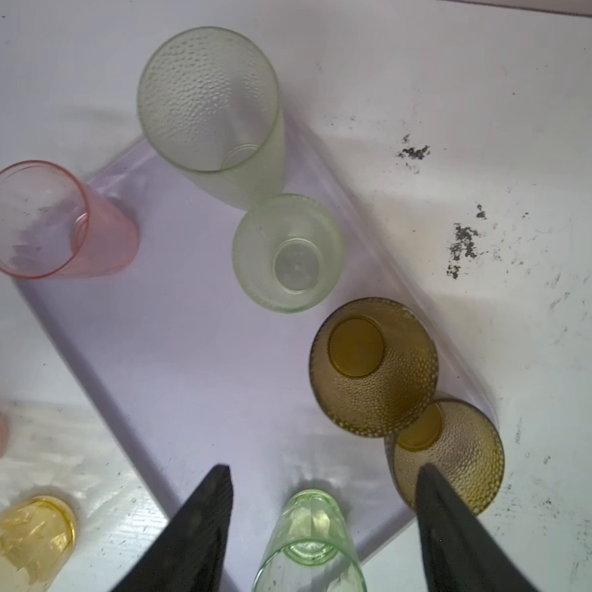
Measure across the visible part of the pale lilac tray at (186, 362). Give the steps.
Physical size ≈ 39.3 cm
Edge pixels: (115, 161), (392, 536)
Size in the image = √((392 − 115)² + (536 − 161)²) = 466 px
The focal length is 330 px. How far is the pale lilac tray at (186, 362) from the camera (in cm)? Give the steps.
Distance from the camera = focal length × physical size / size in the image = 330 × 39.3 / 466 = 27.8 cm
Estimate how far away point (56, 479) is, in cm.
28.7
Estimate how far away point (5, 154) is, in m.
0.30
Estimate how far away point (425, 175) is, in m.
0.30
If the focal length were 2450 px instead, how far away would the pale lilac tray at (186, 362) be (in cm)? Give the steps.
Distance from the camera = focal length × physical size / size in the image = 2450 × 39.3 / 466 = 206.6 cm
